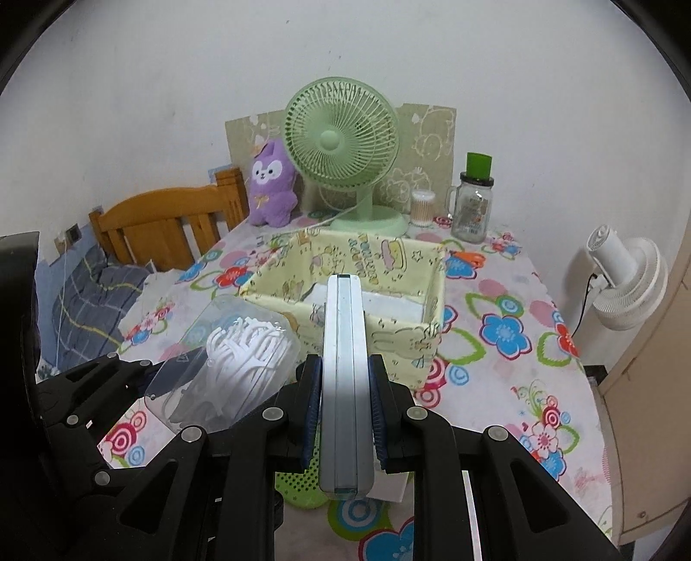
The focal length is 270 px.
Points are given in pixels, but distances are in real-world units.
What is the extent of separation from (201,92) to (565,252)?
1158 mm

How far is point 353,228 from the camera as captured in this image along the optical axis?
54.1 cm

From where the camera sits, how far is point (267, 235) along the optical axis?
0.585m

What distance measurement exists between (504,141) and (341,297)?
625 millimetres

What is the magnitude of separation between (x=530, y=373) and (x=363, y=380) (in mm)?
271

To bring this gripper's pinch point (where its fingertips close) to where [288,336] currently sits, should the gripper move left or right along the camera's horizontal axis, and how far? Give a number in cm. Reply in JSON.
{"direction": "left", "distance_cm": 3.0}

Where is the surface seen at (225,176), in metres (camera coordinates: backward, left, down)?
(-0.624, 0.322, -0.327)

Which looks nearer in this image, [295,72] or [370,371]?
[370,371]

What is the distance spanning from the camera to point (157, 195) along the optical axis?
697 millimetres

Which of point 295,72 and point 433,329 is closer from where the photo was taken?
point 433,329

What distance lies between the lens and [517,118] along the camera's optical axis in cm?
42.2

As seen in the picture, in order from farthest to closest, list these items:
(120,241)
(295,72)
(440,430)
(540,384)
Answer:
1. (120,241)
2. (295,72)
3. (540,384)
4. (440,430)

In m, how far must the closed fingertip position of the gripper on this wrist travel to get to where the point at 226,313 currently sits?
0.077

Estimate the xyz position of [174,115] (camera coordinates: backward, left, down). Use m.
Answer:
(-0.548, 0.518, -0.552)

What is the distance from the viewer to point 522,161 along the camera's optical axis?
1.593 ft

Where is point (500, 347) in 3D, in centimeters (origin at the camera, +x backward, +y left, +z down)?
(-29.4, -20.1, 6.6)

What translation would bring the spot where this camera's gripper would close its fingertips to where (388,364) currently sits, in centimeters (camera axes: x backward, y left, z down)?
(-11.0, -4.0, 2.7)

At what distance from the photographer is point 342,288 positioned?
0.151 m

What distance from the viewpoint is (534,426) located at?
0.203 metres

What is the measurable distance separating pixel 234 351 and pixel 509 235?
63.3cm

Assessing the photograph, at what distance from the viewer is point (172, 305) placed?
0.406m

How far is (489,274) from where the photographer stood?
0.417m

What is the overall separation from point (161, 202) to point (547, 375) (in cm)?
107.5

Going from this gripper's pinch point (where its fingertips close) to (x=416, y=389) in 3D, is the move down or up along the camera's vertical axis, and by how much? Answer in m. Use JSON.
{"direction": "down", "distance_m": 0.058}

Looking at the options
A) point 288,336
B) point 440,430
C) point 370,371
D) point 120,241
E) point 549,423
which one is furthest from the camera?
point 120,241

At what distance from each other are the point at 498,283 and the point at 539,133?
1.425 ft
